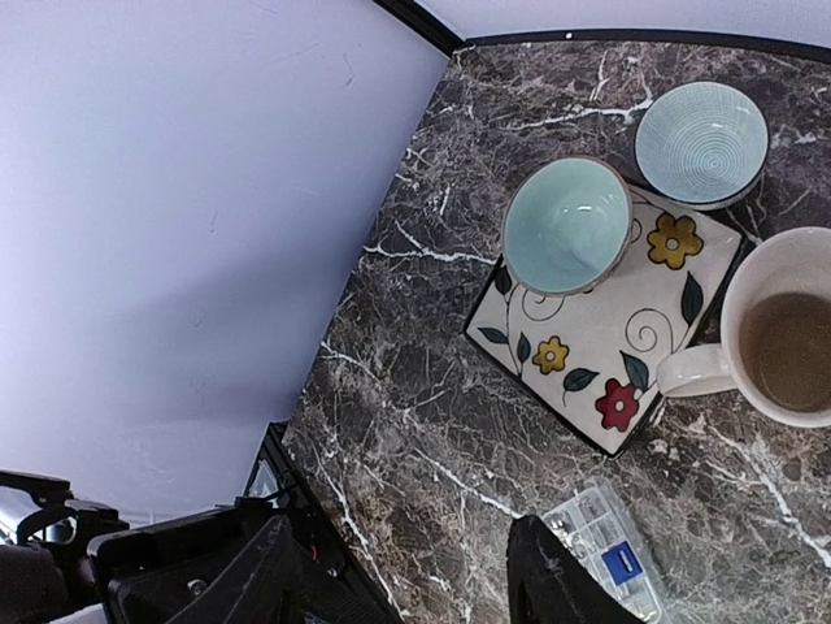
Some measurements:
Would it be a mistake to say the cream mug is farther from the camera than the flowered tile at (587, 351)?
=> yes
In the camera's image, would moving the cream mug straight to the left head it toward the flowered tile at (587, 351)?
=> yes
Pulled directly away from the camera, would the flowered tile at (587, 351) lead the way ahead of the cream mug?
=> yes
In a selfie-style mirrored version of this photo, is the teal bowl at (566, 221) on the right side?
=> no
After a left-right flip of the image, is the flowered tile at (587, 351) to the left or right of the cream mug?
=> right
